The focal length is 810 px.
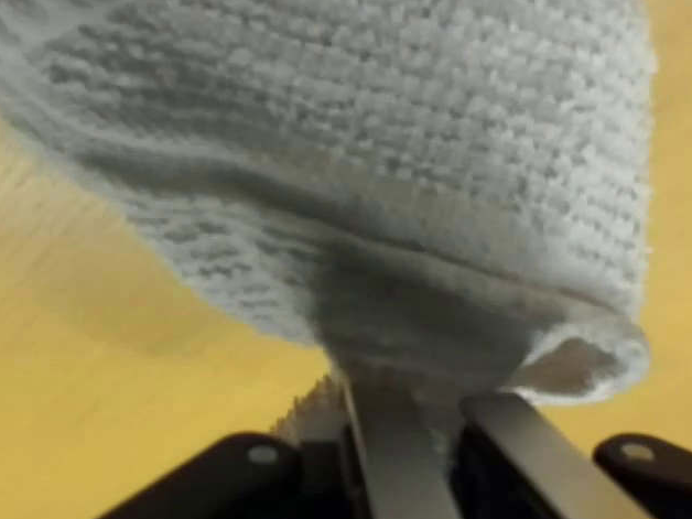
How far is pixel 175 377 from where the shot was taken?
13.56 inches

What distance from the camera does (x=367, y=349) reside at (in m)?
0.16

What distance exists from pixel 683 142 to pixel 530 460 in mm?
211

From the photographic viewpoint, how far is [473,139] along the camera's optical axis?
151mm

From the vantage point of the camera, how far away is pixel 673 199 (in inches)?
12.78

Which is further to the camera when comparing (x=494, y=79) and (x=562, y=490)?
(x=494, y=79)

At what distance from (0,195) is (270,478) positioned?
6.92 inches

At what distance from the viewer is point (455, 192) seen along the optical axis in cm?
15.3

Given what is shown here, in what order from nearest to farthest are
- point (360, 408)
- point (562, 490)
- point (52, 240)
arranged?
point (562, 490) < point (360, 408) < point (52, 240)

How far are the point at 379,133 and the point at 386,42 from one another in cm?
1.6

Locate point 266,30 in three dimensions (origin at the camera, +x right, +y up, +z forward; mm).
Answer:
(-15, 41, 147)

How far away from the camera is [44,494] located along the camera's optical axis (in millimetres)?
413

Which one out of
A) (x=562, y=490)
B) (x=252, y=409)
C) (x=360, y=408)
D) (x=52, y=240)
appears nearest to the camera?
(x=562, y=490)

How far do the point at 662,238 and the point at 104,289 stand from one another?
0.730 ft

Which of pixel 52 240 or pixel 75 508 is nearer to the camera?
pixel 52 240

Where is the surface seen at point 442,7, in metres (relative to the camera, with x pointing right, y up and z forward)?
(0.017, 0.045, 0.148)

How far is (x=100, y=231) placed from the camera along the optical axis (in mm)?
268

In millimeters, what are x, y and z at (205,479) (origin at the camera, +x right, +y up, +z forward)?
(-19, -30, 108)

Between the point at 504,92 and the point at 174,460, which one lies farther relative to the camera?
the point at 174,460

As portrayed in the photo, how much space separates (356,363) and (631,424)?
378 millimetres

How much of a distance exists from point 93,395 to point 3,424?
0.159 ft

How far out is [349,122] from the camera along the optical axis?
0.15 m

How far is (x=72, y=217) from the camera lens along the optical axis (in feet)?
0.85
